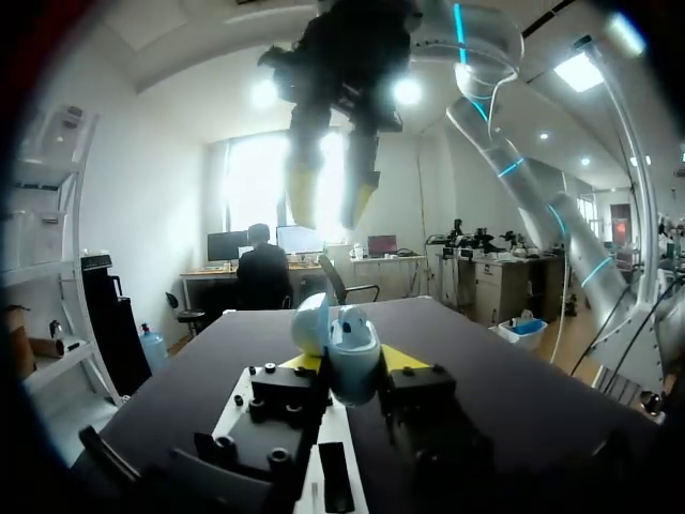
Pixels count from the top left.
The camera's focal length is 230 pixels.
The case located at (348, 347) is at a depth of 3.9 inches.
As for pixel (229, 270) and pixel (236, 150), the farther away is pixel (236, 150).
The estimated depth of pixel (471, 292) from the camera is 77.6 inches.
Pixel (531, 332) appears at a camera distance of 47.1 inches.
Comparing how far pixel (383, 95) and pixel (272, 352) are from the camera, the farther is pixel (272, 352).
